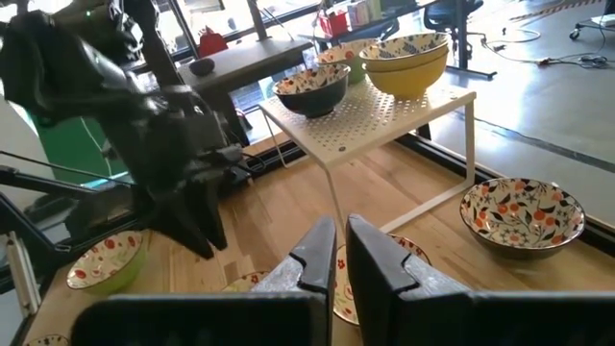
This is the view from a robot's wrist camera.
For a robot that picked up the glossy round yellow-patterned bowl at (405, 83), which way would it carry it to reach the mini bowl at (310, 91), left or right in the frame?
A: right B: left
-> B
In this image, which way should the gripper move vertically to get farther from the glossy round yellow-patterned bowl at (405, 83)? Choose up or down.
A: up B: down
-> B
